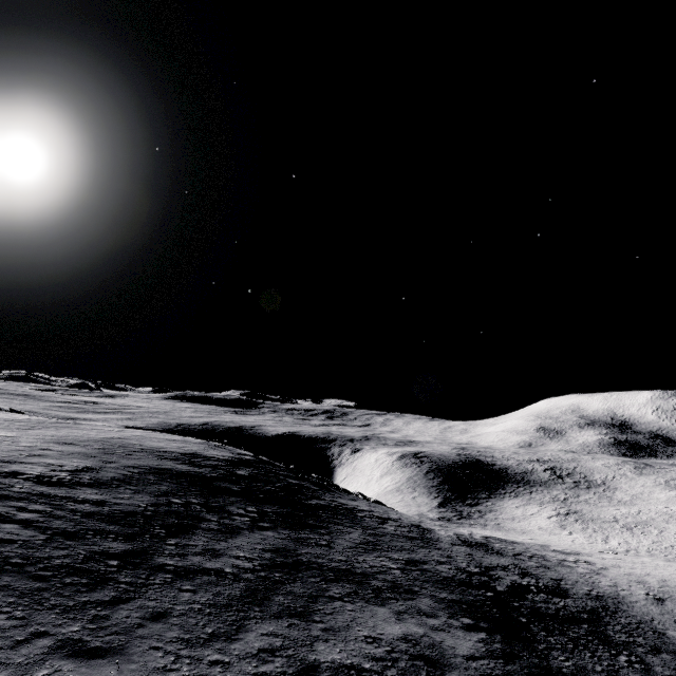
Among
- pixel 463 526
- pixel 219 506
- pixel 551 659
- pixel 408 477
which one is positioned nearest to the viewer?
pixel 551 659

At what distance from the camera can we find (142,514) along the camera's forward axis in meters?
14.5

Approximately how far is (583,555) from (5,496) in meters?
39.9

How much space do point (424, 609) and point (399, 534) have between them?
8.71 metres

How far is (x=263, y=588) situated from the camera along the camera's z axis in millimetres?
11617

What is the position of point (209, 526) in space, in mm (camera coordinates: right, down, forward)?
(-5796, 8515, 15266)

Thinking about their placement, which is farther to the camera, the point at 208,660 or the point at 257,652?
the point at 257,652

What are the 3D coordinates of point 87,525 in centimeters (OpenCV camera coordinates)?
(-923, 689, 1243)

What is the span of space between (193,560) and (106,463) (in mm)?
11399

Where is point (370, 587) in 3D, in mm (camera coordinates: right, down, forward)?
(1338, 10376, 14039)

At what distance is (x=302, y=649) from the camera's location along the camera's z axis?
9.25m

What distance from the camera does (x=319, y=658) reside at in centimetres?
907

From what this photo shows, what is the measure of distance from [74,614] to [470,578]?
705 inches

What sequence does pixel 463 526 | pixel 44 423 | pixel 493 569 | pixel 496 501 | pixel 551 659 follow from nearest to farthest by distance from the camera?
1. pixel 551 659
2. pixel 493 569
3. pixel 44 423
4. pixel 463 526
5. pixel 496 501

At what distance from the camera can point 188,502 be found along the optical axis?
17.3m

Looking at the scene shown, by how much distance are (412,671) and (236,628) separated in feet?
17.0

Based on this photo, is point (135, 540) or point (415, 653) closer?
point (415, 653)

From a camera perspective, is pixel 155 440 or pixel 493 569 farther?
pixel 155 440

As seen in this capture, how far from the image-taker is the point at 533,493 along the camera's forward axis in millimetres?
72938

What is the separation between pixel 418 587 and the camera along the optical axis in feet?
50.2

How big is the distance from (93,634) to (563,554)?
3427cm

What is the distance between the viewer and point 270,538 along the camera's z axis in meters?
15.9

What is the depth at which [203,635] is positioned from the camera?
341 inches
